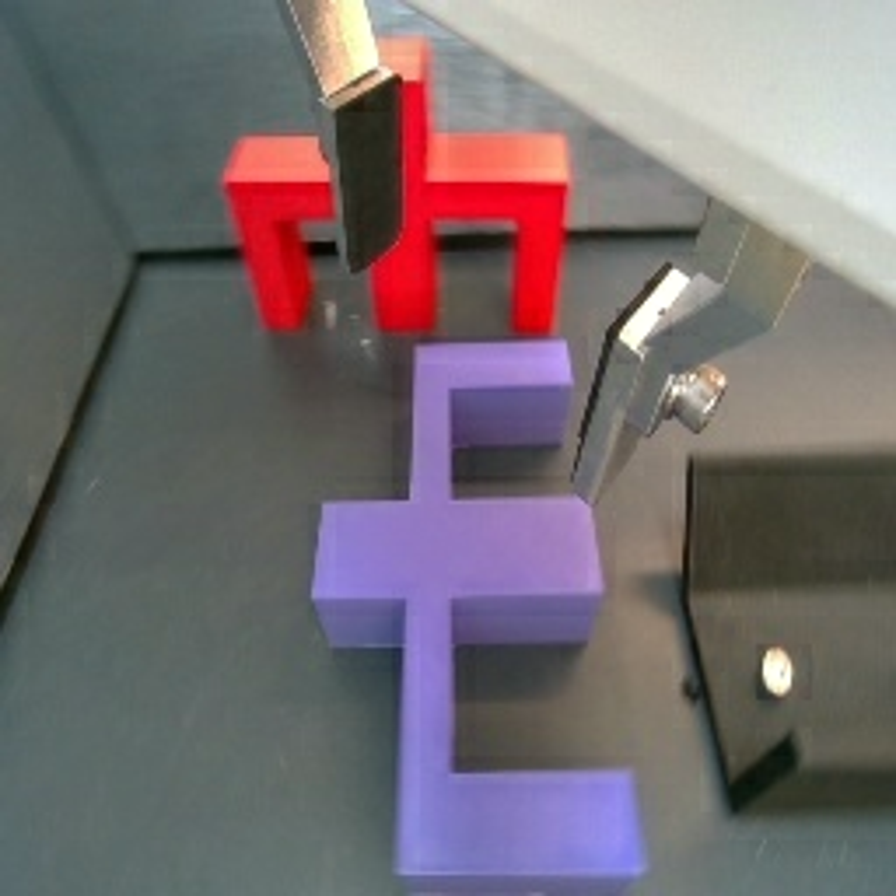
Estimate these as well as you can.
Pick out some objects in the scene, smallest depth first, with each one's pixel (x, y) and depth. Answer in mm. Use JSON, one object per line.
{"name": "purple block", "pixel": [432, 572], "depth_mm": 191}
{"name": "red block", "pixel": [271, 183], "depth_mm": 247}

